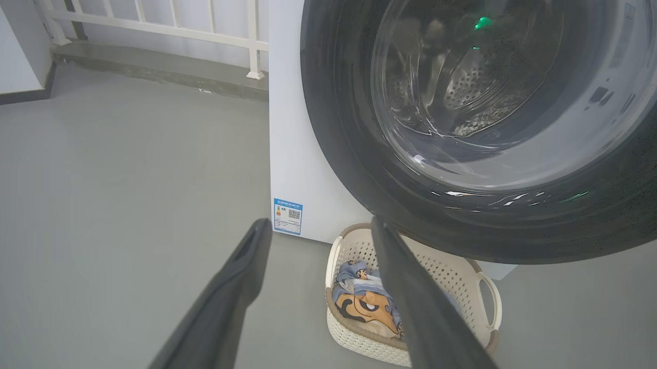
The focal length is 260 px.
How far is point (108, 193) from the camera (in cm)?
68.4
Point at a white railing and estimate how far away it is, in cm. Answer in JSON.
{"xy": [154, 25], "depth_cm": 116.7}
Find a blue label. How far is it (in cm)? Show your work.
Location: (287, 216)
Edges: (274, 215), (301, 218)
Apparent span = sqrt((301 - 274)^2 + (218 - 215)^2) = 27 px
Physical span: about 6.5 cm
Depth = focal length * physical span / apparent span = 260 * 6.5 / 27 = 62.6 cm
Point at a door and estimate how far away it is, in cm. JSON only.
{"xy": [349, 153], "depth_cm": 42.8}
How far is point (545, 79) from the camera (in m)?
0.357
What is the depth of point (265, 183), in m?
0.793
